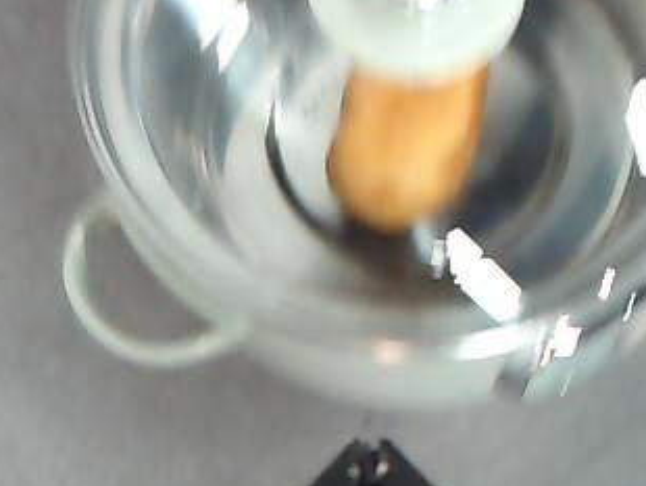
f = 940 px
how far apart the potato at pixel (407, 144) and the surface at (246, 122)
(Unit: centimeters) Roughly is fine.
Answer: I'd say 12 centimeters.
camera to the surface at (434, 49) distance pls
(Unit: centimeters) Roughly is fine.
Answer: Approximately 29 centimeters.
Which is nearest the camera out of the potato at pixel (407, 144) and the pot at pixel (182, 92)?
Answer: Should be the potato.
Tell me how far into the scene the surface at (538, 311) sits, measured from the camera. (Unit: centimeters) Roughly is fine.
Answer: Estimated at 30 centimeters.
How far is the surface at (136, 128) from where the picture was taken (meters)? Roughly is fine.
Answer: Approximately 0.34 meters.
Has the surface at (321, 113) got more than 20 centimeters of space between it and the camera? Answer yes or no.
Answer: Yes.
